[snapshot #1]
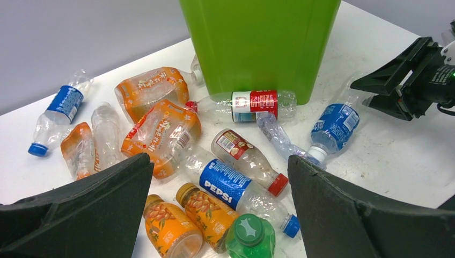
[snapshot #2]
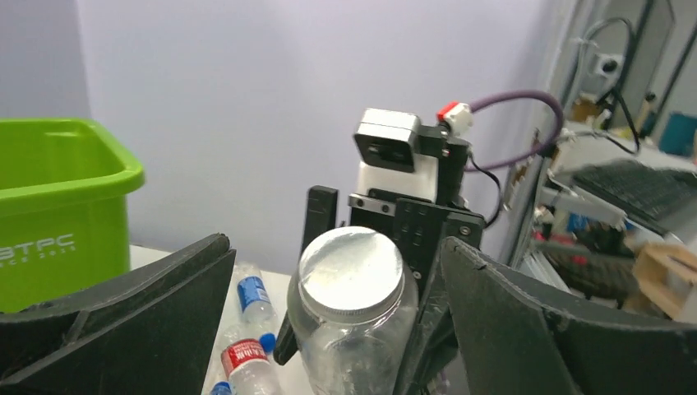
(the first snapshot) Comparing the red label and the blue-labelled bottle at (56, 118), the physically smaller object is the red label.
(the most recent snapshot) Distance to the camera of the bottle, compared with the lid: farther.
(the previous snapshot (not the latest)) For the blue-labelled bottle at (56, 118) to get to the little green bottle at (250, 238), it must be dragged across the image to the right.
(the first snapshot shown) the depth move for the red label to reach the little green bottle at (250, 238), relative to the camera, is closer
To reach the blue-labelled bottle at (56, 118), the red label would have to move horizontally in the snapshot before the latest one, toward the left.
